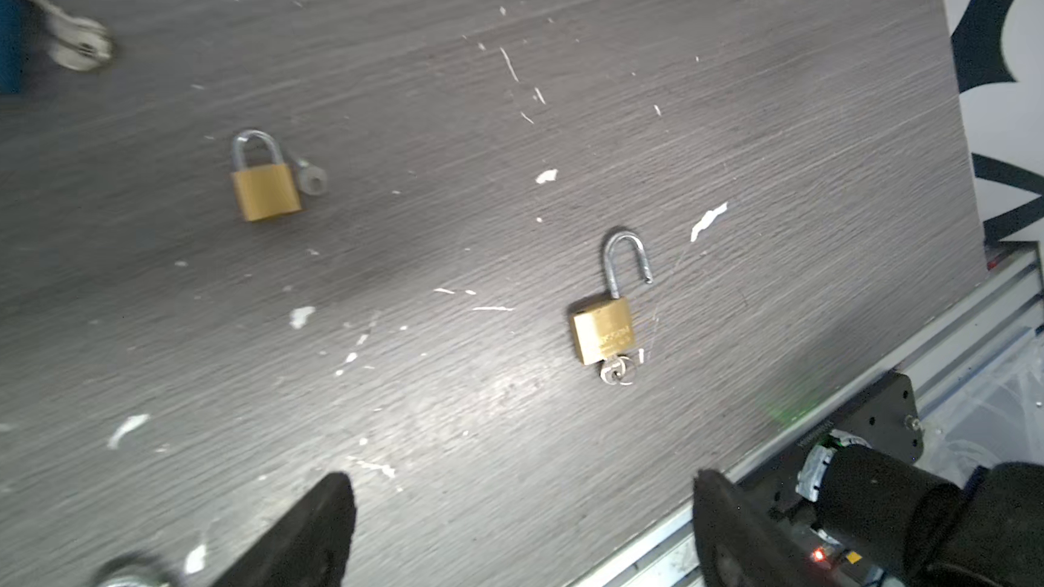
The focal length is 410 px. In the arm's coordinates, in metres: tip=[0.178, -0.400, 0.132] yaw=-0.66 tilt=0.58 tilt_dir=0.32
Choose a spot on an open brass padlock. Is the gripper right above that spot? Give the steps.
Open brass padlock: at (602, 330)
Going straight down, the gripper lands at: (434, 375)
Gap right in the picture ≈ 0.091 m
Gap up in the picture ≈ 0.018 m
Picture right, in the arm's axes = (cos(yaw), sin(yaw)) = (cos(-0.66), sin(-0.66)) = (0.790, -0.613)
Picture up, in the arm's axes = (-sin(yaw), cos(yaw)) = (0.613, 0.790)
Move = gap right · picture right + gap up · picture up = 0.091 · (0.790, -0.613) + 0.018 · (0.613, 0.790) = (0.083, -0.042) m
Goal = tip + move = (0.178, -0.400) + (0.083, -0.042) = (0.261, -0.442) m
Length of the move = √(0.083² + (-0.042)²) = 0.093 m
Lined up (within 0.02 m)? 0.093 ≥ 0.02, so no
